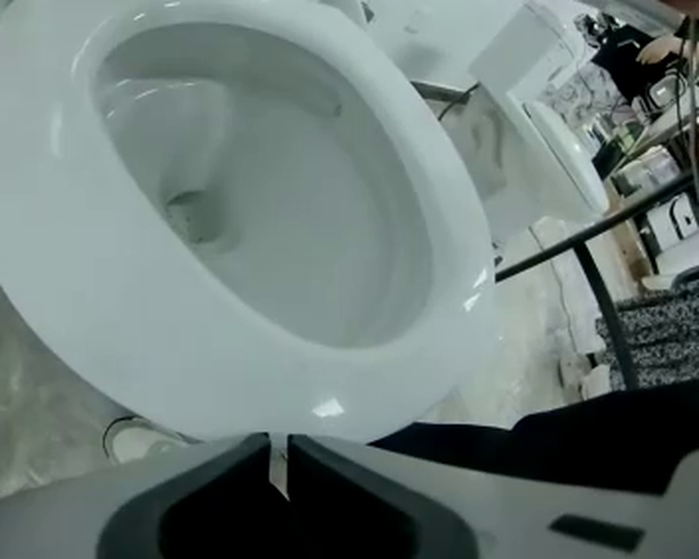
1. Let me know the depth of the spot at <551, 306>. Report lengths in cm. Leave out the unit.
131.8
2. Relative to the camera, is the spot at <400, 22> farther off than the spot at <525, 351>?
nope
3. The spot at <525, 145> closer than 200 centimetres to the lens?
yep
